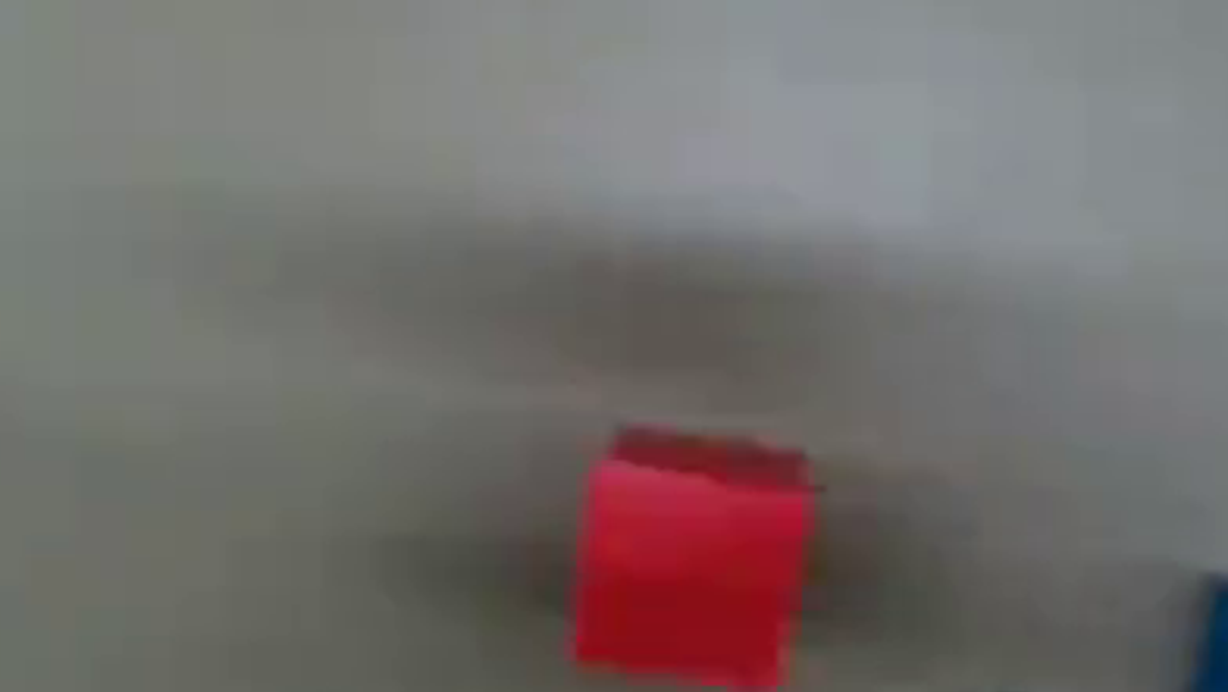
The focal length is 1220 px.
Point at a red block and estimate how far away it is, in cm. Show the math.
Pixel: (697, 546)
Edge pixels: (676, 674), (710, 438)
Size in the image = √((710 - 676)² + (674 - 438)²) = 238 px
Actual size ≈ 5.8 cm
Depth = focal length × actual size / size in the image = 1220 × 5.8 / 238 = 29.7 cm
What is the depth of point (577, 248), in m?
0.31
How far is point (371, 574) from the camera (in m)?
0.32
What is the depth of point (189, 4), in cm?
30.4
